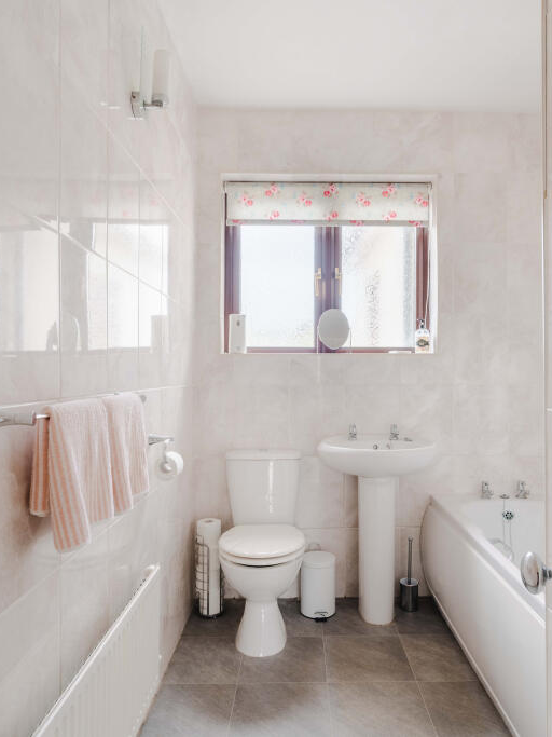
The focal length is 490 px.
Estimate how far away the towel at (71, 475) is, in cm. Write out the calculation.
Edges: (70, 401), (83, 546)
Actual size ≈ 28.0 cm
Size in pixels = sqrt((83 - 70)^2 + (546 - 401)^2) = 146 px
Distance = focal length * actual size / size in pixels = 490 * 28.0 / 146 = 94.0 cm
